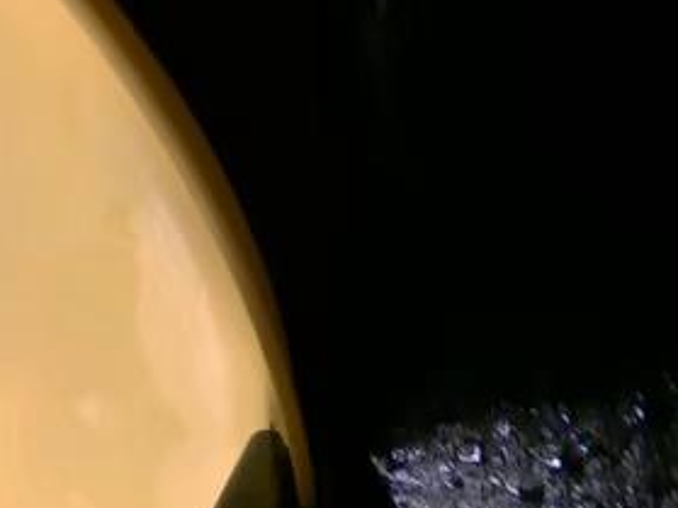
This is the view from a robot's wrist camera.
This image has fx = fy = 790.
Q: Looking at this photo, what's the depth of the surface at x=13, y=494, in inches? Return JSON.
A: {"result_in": 4.3}
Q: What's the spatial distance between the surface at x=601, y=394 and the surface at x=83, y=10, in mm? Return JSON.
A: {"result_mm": 70}
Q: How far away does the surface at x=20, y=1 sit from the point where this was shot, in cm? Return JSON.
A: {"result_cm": 7.9}
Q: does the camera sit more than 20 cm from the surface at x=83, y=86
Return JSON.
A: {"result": false}
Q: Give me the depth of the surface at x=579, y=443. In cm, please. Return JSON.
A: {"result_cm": 9.4}
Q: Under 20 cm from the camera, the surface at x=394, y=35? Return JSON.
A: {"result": true}
